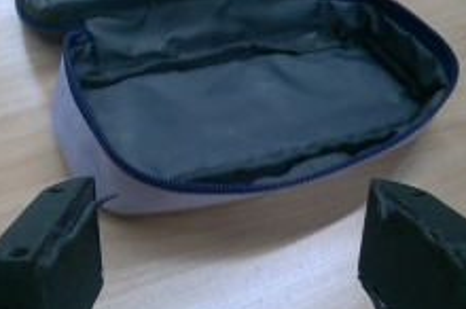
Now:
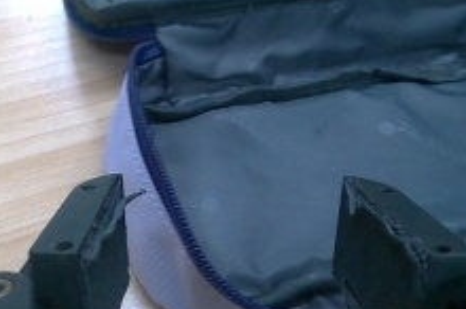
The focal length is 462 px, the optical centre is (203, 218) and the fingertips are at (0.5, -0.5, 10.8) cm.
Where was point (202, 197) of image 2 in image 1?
[124, 133]
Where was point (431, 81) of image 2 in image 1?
[296, 52]
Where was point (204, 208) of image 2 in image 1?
[125, 139]
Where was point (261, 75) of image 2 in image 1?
[167, 52]
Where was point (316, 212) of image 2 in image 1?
[210, 141]
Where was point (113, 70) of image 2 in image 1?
[56, 57]
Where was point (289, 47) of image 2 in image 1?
[186, 32]
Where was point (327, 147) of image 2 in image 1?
[219, 99]
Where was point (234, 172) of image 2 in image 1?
[148, 117]
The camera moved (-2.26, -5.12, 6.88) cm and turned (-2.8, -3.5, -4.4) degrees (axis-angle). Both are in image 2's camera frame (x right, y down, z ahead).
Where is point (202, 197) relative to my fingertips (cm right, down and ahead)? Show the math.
Match in image 1: (124, 133)
Lens distortion: small
With the camera's turn undone = (124, 133) rotated by (2.8, 3.5, 4.4) degrees = (160, 105)
Disparity in y = 105 - 197 = -92 px
Pixels from centre = 105 - 218 = -113 px
Depth = (focal length * move down - pixels from centre * move ahead) / disparity = (462 * (-5.12) - (-113) * 6.88) / (-92) = (-2365.44 - (-777.44)) / (-92) = -1588 / (-92) = 17.3 cm
Right of the camera = (x - centre x) * depth / focal length = (202 - 203) * 17.3 / 462 = 0.0 cm
Down from the camera = (y - centre y) * depth / focal length = (197 - 218) * 17.3 / 462 = -0.8 cm
Offset = (right, down, depth) - fingertips = (0.0, -0.8, 17.3) - (0.5, -0.5, 10.8) = (-0.5, -0.3, 6.5) cm
Between the fingers? no
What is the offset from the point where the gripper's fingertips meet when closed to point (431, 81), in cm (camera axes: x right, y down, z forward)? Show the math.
Match in image 1: (296, 52)
Lens distortion: small
With the camera's turn undone = (296, 52) rotated by (2.8, 3.5, 4.4) degrees = (342, 32)
Disparity in x = 342 - 431 = -89 px
Pixels from centre = 342 - 203 = 139 px
Depth = (focal length * move right - pixels from centre * move ahead) / disparity = (462 * (-2.26) - 139 * 6.88) / (-89) = (-1044.12 - 956.32) / (-89) = -2000.44 / (-89) = 22.5 cm
Right of the camera = (x - centre x) * depth / focal length = (431 - 203) * 22.5 / 462 = 11.1 cm
Down from the camera = (y - centre y) * depth / focal length = (81 - 218) * 22.5 / 462 = -6.7 cm
Offset = (right, down, depth) - fingertips = (11.1, -6.7, 22.5) - (0.5, -0.5, 10.8) = (10.6, -6.2, 11.7) cm
Between the fingers? no
